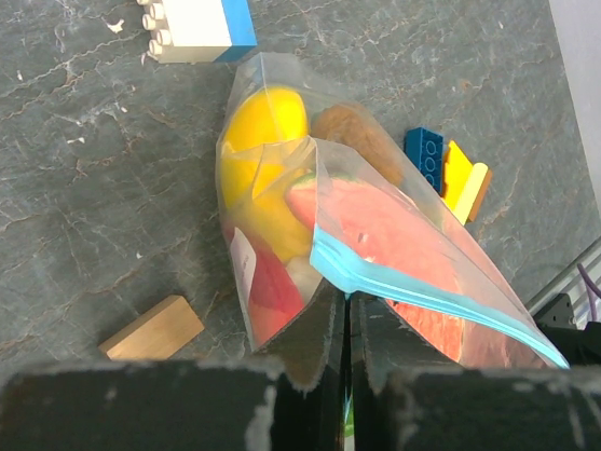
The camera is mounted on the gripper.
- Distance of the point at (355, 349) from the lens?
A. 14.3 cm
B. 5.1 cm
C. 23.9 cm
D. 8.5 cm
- D
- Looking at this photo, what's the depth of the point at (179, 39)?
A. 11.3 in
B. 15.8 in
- A
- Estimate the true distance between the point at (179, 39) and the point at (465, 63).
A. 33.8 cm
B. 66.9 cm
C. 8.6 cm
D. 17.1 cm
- A
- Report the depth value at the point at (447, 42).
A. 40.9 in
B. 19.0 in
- B
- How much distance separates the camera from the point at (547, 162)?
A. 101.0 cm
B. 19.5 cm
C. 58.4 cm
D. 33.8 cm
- C
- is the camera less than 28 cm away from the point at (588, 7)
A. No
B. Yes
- A
